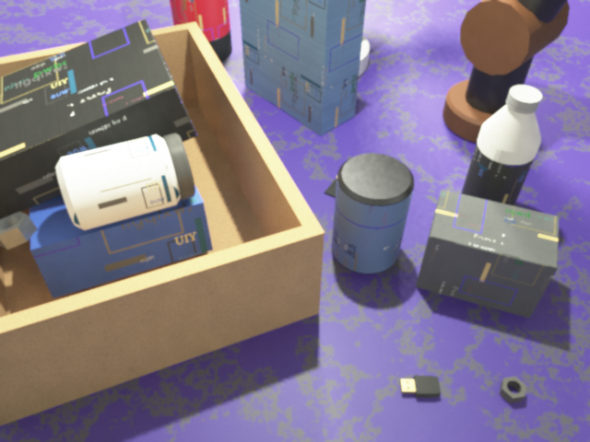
In this picture, how far from the camera is the bottle located at [505, 149]? (in inches)
Answer: 21.5 inches
For this image, determine the depth of the spot at [354, 234]. (in inches)
Answer: 21.1 inches
what depth is the nut located at [16, 230] at
(in inches)
Answer: 19.6 inches
I want to know how far the USB stick located at [421, 387] is from the camera. (in inches)
Answer: 19.0 inches
